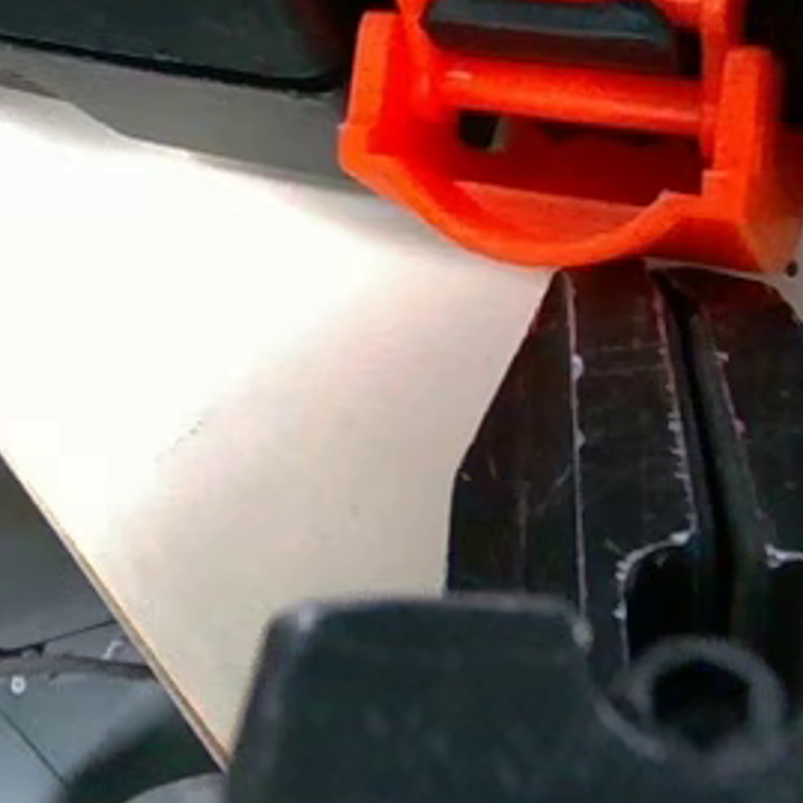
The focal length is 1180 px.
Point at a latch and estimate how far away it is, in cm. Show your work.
Location: (571, 117)
Edges: (350, 88), (779, 114)
Span in the image = sqrt((779 - 350)**2 + (114 - 88)**2) = 430 px
Real span ~ 2.6 cm
Depth = focal length * real span / span in the image = 1180 * 2.6 / 430 = 7.1 cm
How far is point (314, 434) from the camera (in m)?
0.109
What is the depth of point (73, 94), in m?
0.101
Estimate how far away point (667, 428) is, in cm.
7.0
